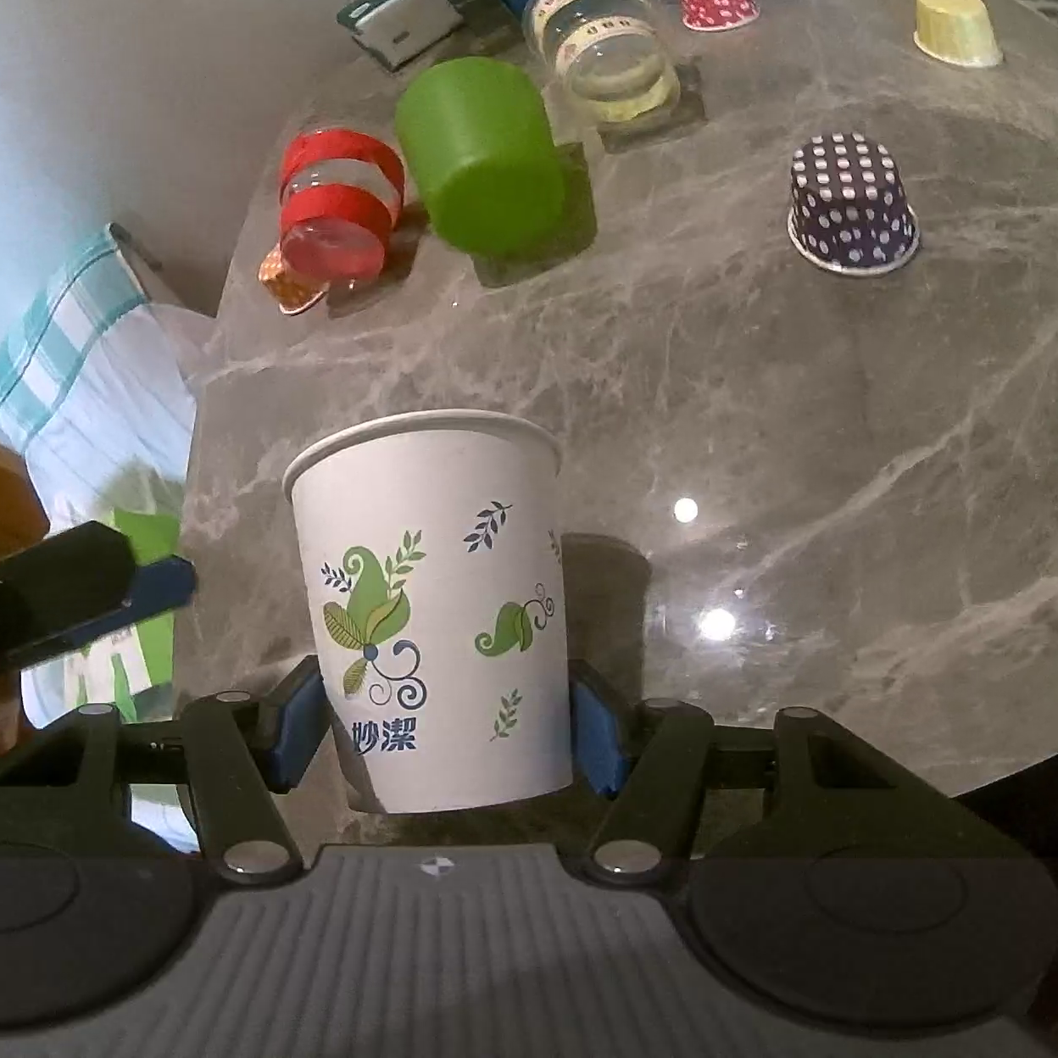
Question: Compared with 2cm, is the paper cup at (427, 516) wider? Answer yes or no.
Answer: Yes.

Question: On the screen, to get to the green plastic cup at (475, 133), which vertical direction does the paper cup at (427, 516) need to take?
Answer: Up.

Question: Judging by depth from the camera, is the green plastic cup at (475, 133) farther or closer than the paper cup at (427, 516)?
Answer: Farther.

